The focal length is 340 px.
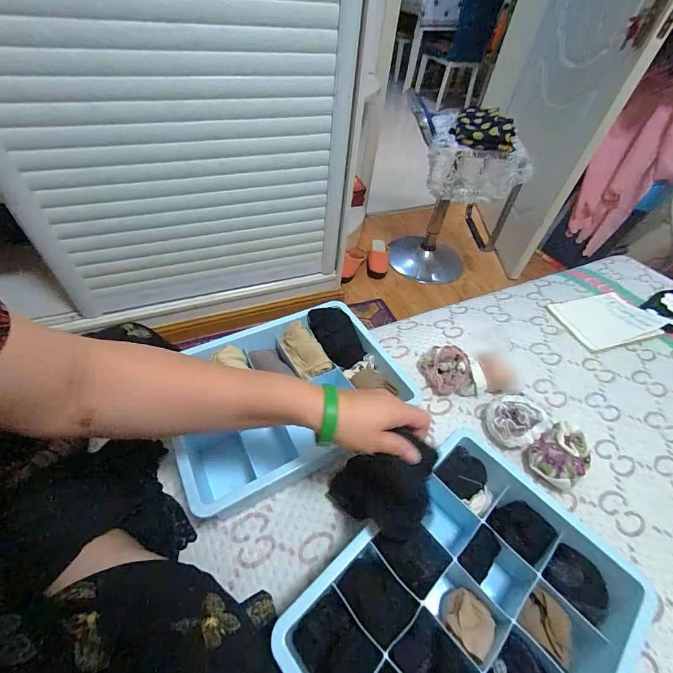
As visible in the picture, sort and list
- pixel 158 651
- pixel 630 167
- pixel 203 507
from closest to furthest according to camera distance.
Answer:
pixel 158 651 < pixel 203 507 < pixel 630 167

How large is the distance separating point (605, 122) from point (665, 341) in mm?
865

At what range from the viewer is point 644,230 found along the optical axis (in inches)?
54.78

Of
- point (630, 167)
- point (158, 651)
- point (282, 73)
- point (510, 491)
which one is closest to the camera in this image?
point (158, 651)

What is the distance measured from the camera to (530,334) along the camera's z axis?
65.1cm

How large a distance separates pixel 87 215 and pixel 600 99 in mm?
1579

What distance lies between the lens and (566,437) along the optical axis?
1.581 ft

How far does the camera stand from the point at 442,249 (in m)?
1.486

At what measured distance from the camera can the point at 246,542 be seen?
15.93 inches

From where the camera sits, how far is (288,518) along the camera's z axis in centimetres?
42.6

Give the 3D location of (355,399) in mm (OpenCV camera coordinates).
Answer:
(18, 60, 327)

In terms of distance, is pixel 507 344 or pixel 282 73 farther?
pixel 282 73

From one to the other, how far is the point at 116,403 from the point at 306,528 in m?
0.265

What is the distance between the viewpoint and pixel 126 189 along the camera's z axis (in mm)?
820

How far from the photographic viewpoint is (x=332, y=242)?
3.762 ft

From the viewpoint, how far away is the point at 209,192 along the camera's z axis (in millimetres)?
892

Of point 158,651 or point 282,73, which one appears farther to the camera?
point 282,73

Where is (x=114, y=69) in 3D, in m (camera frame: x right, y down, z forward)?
(-0.421, -0.508, 0.650)

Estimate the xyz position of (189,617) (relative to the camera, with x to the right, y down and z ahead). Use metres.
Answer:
(-0.126, 0.241, 0.293)

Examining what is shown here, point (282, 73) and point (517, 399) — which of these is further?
point (282, 73)

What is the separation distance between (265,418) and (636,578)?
39.9 centimetres

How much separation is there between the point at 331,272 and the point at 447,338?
26.35 inches

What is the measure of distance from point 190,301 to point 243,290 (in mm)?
170
